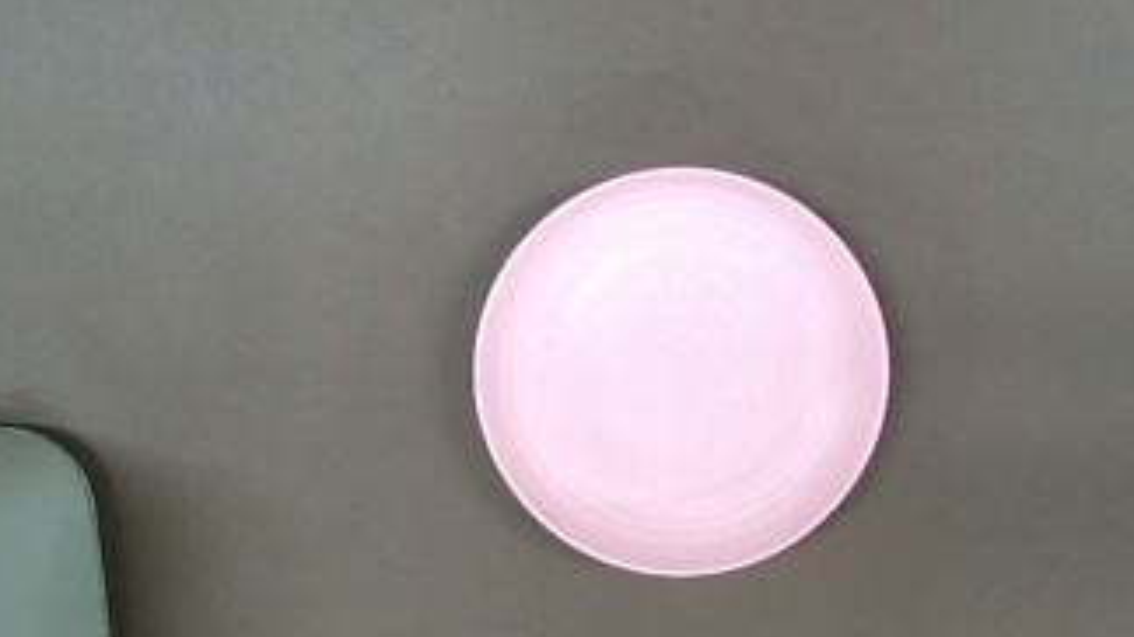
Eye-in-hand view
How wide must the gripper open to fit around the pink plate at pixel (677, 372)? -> ~20.2 cm
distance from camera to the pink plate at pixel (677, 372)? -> ~67.7 cm
